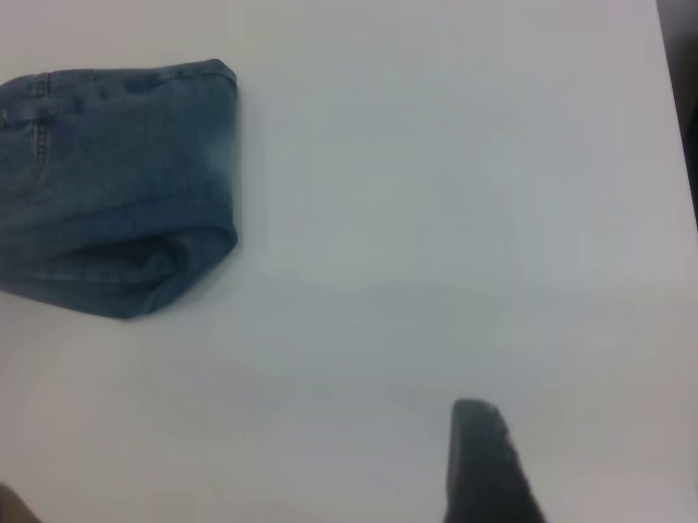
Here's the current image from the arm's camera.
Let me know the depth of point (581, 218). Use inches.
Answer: 18.2
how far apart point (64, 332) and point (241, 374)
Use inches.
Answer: 5.0
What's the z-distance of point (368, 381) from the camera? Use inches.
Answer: 16.6
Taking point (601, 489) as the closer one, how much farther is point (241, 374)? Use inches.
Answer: 2.3
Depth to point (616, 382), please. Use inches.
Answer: 16.1
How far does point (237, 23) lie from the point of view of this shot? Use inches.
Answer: 22.8
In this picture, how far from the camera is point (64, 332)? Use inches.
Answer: 17.8
